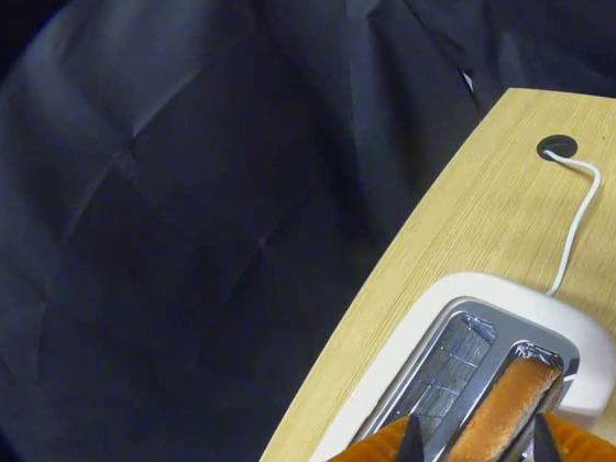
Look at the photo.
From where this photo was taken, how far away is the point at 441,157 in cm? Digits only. 89.6
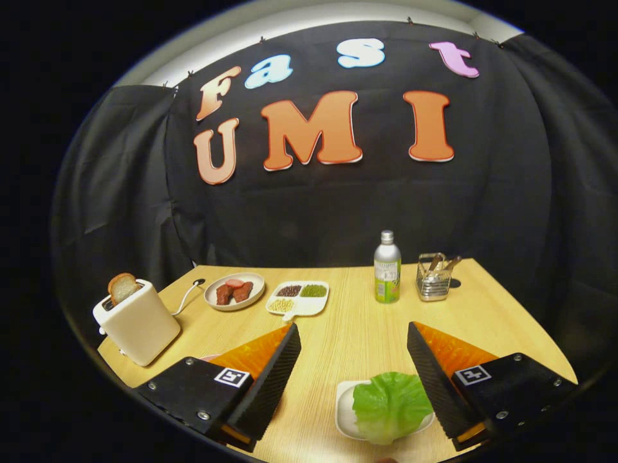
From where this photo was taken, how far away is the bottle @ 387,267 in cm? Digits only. 41.4
